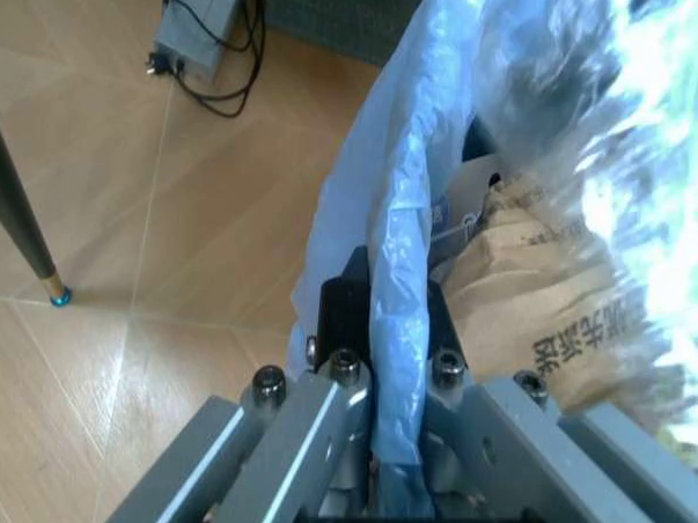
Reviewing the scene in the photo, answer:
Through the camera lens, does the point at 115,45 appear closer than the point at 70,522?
No

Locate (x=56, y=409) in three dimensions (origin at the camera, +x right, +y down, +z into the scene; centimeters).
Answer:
(-53.0, 20.0, 66.3)

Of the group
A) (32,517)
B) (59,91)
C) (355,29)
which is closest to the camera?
(32,517)

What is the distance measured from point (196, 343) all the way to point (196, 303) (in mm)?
62

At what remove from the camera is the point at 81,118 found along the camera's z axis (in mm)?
795

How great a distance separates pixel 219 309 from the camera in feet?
2.576

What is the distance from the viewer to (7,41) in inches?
31.05

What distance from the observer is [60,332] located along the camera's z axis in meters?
0.692

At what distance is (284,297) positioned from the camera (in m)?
0.829

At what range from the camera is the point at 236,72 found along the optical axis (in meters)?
0.929

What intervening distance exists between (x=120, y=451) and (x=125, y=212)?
0.357m

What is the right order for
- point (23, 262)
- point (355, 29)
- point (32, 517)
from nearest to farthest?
point (32, 517) < point (23, 262) < point (355, 29)

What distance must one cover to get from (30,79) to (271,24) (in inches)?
21.15

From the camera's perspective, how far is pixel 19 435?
639 mm

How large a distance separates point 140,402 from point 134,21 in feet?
2.174

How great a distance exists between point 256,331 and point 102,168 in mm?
415

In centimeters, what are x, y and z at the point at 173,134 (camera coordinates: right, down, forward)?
(-39.8, -21.5, 84.4)

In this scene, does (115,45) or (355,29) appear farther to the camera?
(355,29)

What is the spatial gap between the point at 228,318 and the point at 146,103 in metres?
0.417

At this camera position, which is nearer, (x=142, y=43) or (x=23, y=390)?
(x=23, y=390)

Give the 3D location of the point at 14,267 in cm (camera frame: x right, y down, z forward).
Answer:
(-63.2, 0.9, 69.5)

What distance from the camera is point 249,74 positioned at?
936 millimetres

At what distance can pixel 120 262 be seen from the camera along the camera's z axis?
75.1 cm
